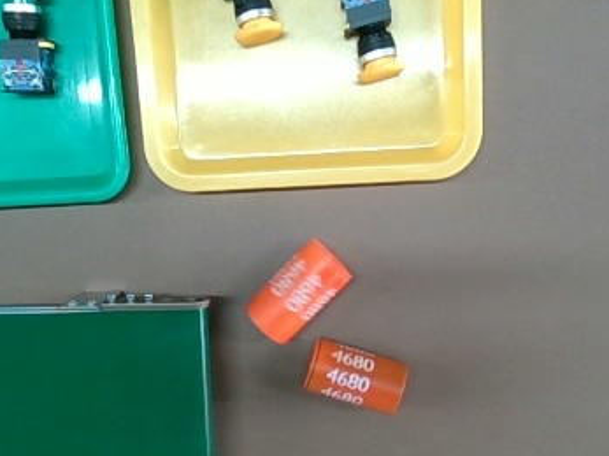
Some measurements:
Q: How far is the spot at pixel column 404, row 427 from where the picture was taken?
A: Roughly 584 mm.
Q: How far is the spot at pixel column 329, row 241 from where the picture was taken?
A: Roughly 570 mm.
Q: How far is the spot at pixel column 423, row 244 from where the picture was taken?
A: Roughly 567 mm.
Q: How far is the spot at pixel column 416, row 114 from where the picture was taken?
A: Roughly 558 mm.
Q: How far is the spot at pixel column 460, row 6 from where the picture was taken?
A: Roughly 533 mm.
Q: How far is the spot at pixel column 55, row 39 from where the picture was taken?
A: Roughly 564 mm.
